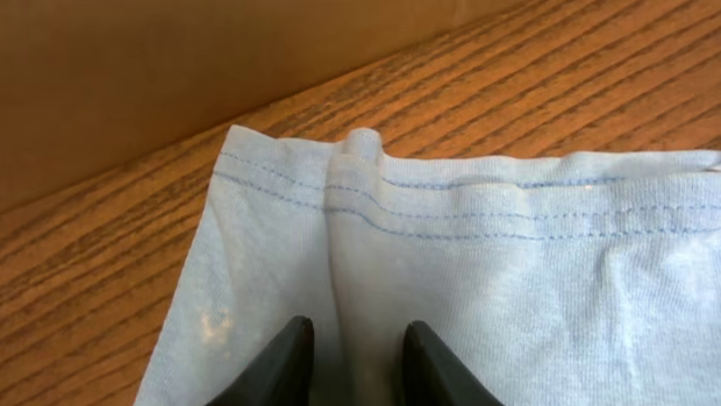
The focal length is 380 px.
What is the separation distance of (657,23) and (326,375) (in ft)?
0.537

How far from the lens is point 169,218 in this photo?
12.4cm

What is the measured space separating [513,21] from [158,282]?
0.154 meters

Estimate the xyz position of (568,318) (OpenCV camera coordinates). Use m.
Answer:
(0.055, 0.030, 0.099)

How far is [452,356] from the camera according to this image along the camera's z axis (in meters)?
0.073

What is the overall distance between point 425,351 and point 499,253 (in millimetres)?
44

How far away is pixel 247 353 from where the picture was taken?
103 mm

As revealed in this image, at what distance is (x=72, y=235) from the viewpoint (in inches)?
4.92

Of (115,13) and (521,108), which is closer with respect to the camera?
(115,13)

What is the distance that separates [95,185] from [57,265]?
2.9 centimetres

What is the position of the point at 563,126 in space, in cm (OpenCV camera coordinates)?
(6.6, -2.5, 12.2)

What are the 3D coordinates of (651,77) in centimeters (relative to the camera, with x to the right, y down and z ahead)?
(9.9, -4.2, 12.6)

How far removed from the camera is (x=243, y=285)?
0.111 meters

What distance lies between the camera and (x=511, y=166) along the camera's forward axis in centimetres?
11.6

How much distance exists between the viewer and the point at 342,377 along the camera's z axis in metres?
0.099

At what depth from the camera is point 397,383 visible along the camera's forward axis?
9.6cm

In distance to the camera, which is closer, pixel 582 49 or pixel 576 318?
pixel 576 318

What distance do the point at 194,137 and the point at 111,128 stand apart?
2.6 centimetres

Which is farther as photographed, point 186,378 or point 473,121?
point 473,121

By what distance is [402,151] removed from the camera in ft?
0.407

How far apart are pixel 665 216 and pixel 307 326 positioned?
3.98 inches
